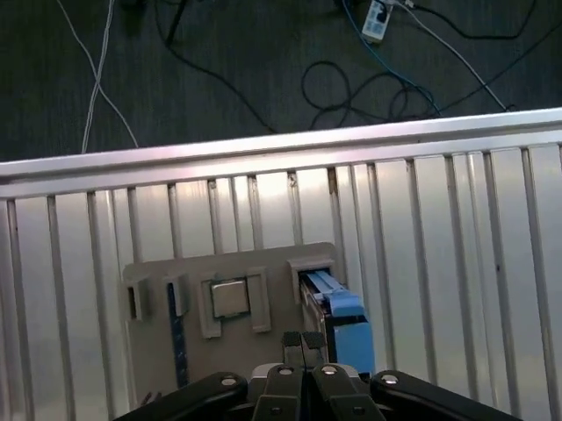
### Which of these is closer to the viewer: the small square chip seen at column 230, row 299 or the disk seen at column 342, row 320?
I'd say the disk.

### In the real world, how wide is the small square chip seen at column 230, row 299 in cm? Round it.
Probably around 3cm.

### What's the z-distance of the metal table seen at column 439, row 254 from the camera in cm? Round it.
Around 35cm.

